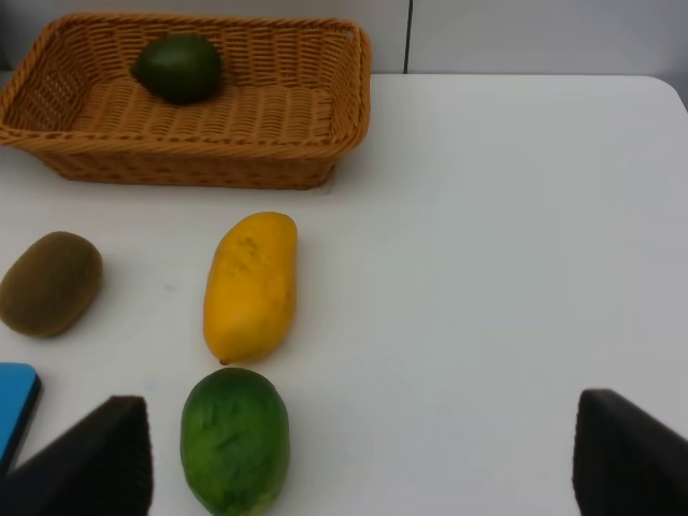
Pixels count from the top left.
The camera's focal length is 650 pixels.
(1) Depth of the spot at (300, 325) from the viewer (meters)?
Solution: ~0.446 meters.
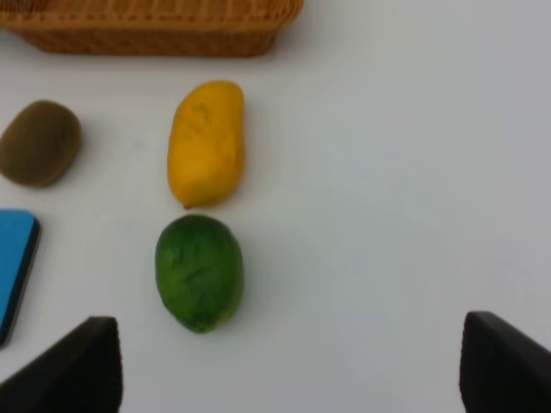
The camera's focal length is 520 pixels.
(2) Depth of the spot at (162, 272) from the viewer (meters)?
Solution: ~0.329 meters.
